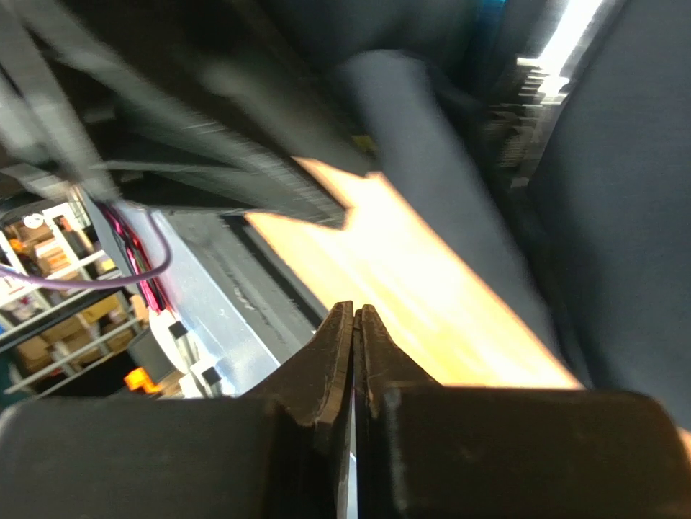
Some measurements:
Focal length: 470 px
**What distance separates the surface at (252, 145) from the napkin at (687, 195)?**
~10.7 cm

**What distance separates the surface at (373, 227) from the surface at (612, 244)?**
~10.0 cm

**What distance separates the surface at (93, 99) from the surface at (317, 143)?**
~7.2 cm

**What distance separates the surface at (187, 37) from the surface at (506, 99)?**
~9.7 cm

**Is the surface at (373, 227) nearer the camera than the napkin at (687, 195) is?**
no

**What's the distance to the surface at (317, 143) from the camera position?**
~16.8 cm

